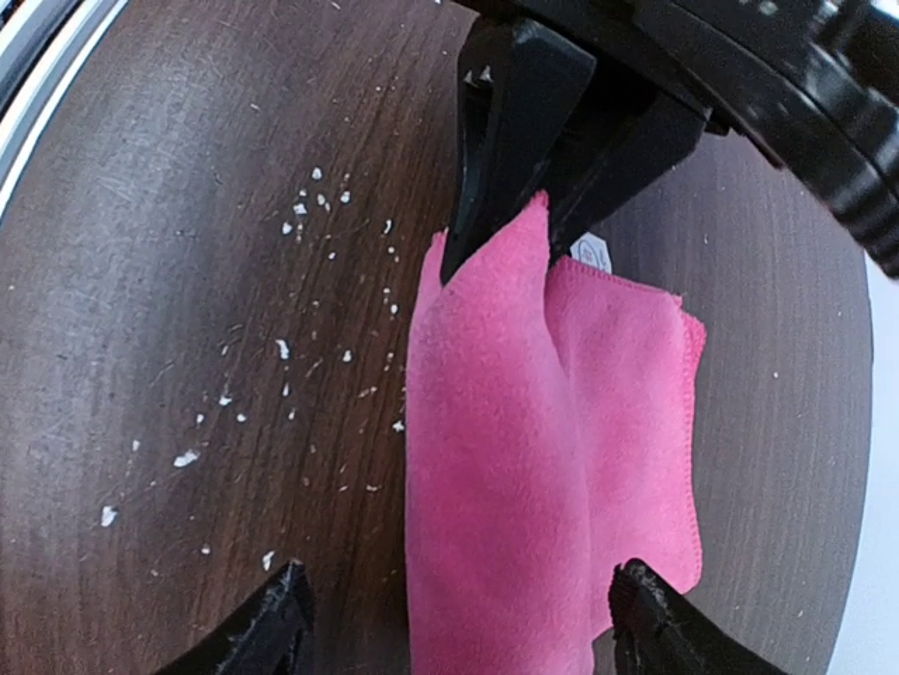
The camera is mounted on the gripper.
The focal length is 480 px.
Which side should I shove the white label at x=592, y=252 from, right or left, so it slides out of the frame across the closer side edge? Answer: left
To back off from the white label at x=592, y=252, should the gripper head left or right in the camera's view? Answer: left
